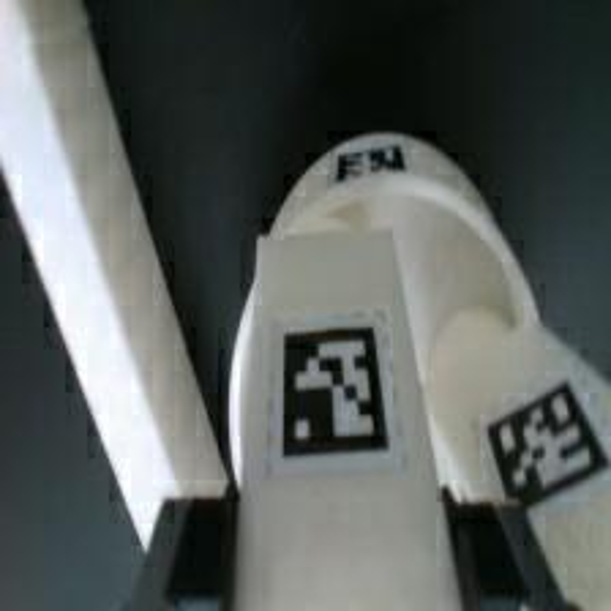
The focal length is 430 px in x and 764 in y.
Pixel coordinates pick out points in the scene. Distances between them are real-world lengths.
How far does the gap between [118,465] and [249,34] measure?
3.71 inches

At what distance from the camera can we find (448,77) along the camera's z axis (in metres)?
0.139

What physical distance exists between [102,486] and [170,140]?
0.323 ft

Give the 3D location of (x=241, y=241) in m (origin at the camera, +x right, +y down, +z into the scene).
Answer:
(-0.025, -0.012, 0.159)

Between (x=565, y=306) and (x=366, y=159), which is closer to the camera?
(x=366, y=159)

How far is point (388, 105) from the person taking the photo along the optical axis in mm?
143

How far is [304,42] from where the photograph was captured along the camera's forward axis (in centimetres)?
14.1

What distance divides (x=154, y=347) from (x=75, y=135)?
0.151ft

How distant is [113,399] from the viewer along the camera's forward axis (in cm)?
14.4

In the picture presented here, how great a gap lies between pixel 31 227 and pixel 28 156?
0.042ft

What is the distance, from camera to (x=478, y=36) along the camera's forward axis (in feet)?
0.445

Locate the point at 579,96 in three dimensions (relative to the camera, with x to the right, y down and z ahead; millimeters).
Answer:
(86, -36, 137)

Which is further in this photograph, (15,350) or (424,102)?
(15,350)

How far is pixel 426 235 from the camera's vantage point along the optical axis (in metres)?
0.144

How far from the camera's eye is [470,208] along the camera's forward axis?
12.7cm

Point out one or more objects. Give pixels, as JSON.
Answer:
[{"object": "leg", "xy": [342, 383]}]

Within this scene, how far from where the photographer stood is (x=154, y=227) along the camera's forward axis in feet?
0.529

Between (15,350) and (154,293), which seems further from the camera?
(15,350)
